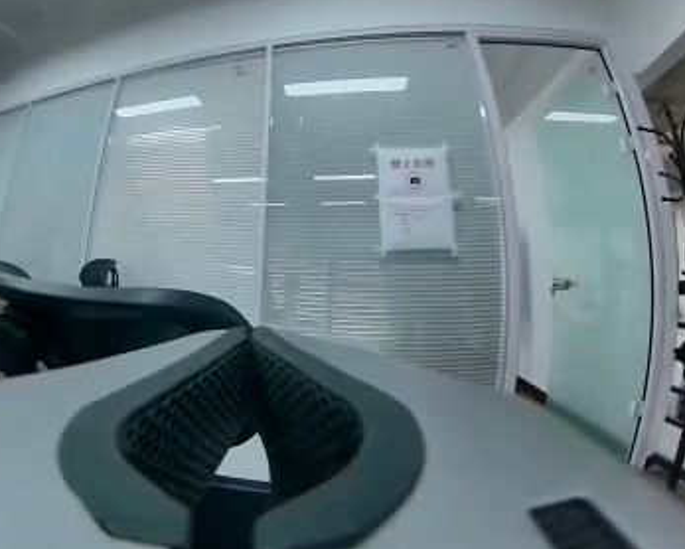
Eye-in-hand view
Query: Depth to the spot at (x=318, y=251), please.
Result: about 1.36 m
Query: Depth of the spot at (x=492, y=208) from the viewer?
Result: about 1.35 m
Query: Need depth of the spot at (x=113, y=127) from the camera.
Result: about 1.33 m
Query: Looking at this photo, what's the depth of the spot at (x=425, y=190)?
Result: about 1.35 m
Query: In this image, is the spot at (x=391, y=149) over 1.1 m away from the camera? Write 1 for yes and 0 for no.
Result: 1
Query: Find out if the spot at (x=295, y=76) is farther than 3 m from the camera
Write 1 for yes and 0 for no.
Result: 0
